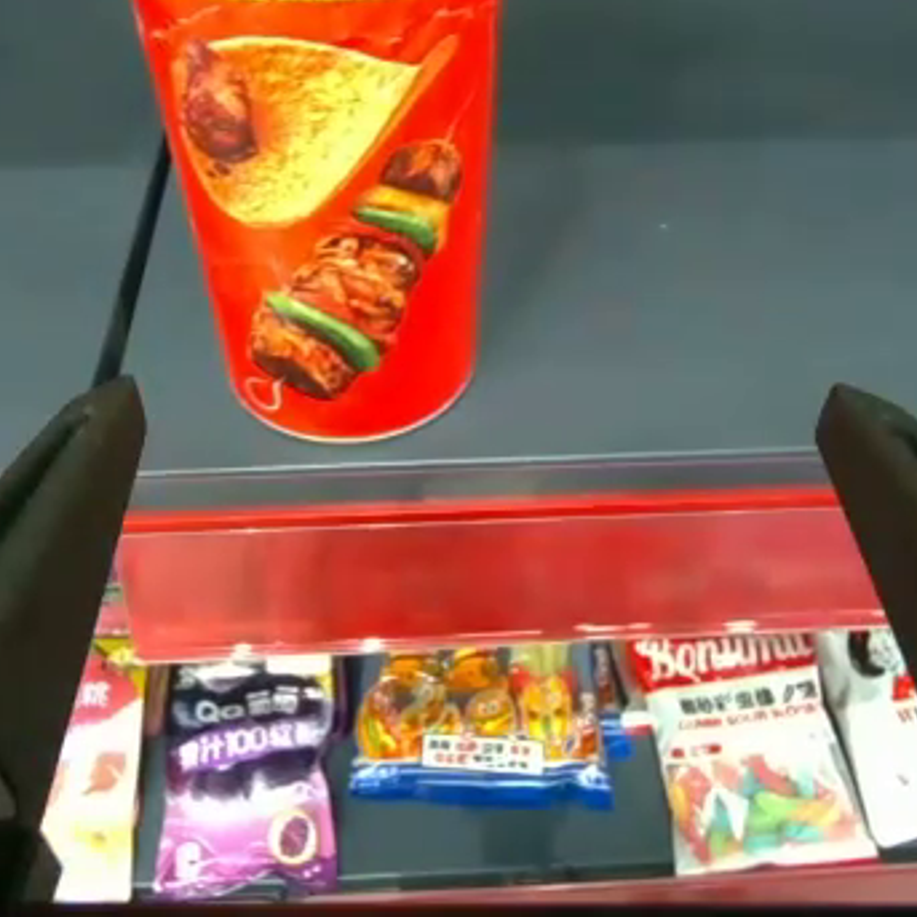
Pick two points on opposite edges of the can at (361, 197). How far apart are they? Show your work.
True size ≈ 6.0 cm
Opposite edges: (185, 197), (485, 197)
Apparent size = 485 − 185 = 300 px
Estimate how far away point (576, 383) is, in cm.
22.6
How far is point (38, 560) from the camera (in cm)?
9.3
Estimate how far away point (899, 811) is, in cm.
54.3
